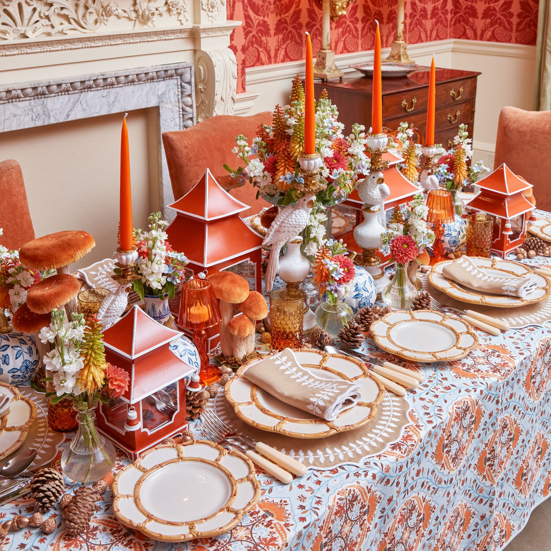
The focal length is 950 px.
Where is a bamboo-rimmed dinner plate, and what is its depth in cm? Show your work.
Position in the image: (296, 417)
Edge pixels: (231, 405), (383, 390)
Size in the image = √((383 − 231)² + (405 − 390)²) = 153 px
Real size ≈ 29.2 cm
Depth = focal length × real size ÷ size in the image = 950 × 29.2 ÷ 153 = 181.3 cm
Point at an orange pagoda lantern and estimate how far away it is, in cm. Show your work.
Position in the image: (216, 236)
Edge pixels: (196, 183), (217, 342)
Size in the image = √((217 − 196)² + (342 − 183)²) = 160 px
Real size ≈ 35.7 cm
Depth = focal length × real size ÷ size in the image = 950 × 35.7 ÷ 160 = 212.0 cm
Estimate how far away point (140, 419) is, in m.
1.70
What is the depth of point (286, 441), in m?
1.76
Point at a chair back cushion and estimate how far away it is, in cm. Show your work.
Position in the image: (212, 155)
Edge pixels: (167, 158), (270, 123)
Size in the image = √((270 − 167)² + (158 − 123)²) = 109 px
Real size ≈ 35.3 cm
Depth = focal length × real size ÷ size in the image = 950 × 35.3 ÷ 109 = 307.7 cm
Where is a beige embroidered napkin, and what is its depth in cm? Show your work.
Position in the image: (302, 385)
Edge pixels: (249, 367), (354, 404)
Size in the image = √((354 − 249)² + (404 − 367)²) = 111 px
Real size ≈ 21.3 cm
Depth = focal length × real size ÷ size in the image = 950 × 21.3 ÷ 111 = 182.3 cm
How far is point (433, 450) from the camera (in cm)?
183.3
